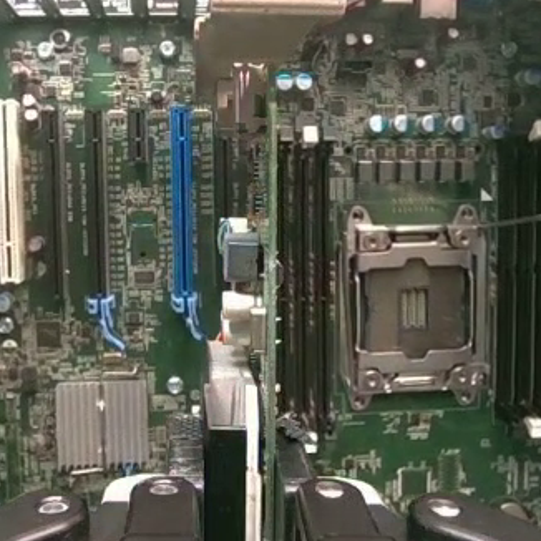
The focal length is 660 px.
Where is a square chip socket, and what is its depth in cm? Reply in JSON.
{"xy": [414, 292], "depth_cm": 32.8}
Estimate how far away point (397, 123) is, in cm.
31.7
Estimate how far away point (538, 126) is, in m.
0.309
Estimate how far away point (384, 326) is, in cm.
32.8
